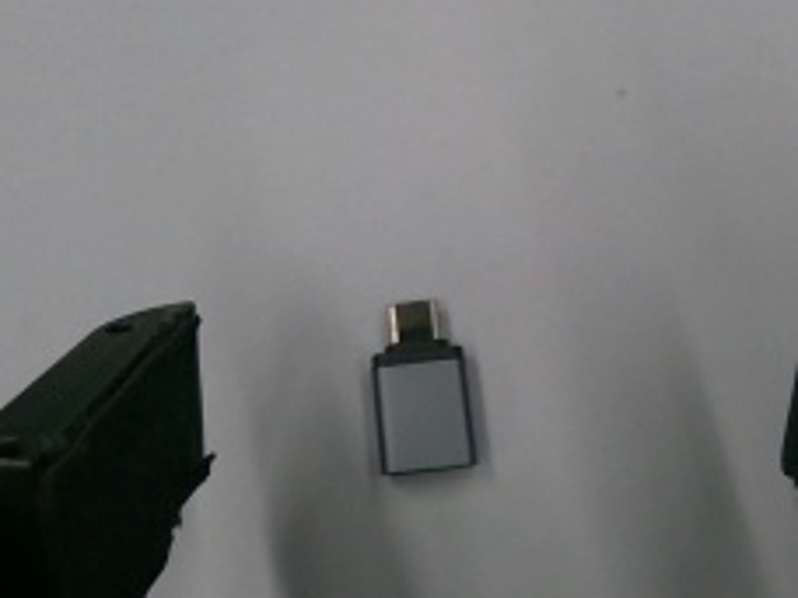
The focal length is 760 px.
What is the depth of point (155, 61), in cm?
14.2
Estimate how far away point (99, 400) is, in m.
0.070
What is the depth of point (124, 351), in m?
0.078
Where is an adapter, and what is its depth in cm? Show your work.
Pixel: (421, 403)
Edge pixels: (412, 301), (429, 468)
Apparent span = √((429 − 412)² + (468 − 301)²) = 168 px
True span ≈ 2.6 cm
Distance from the camera = focal length × true span ÷ apparent span = 760 × 2.6 ÷ 168 = 11.8 cm
